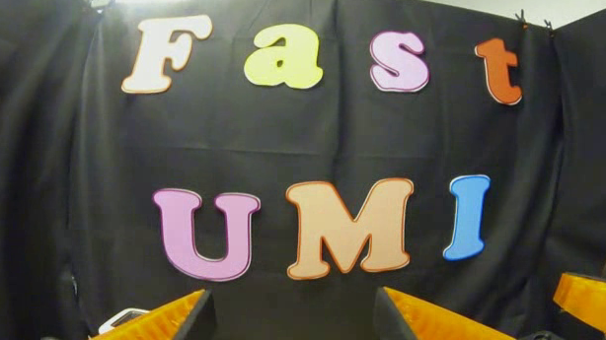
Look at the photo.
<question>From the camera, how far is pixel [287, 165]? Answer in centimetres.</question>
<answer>Approximately 83.0 cm</answer>
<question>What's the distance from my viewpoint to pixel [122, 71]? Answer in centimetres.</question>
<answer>Approximately 83.2 cm</answer>
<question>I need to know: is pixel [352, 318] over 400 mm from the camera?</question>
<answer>Yes</answer>
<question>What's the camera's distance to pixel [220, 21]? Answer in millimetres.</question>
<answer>Approximately 855 mm</answer>
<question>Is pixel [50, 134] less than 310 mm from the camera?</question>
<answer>No</answer>
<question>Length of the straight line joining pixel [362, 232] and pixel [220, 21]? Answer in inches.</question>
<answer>Approximately 32.5 in</answer>
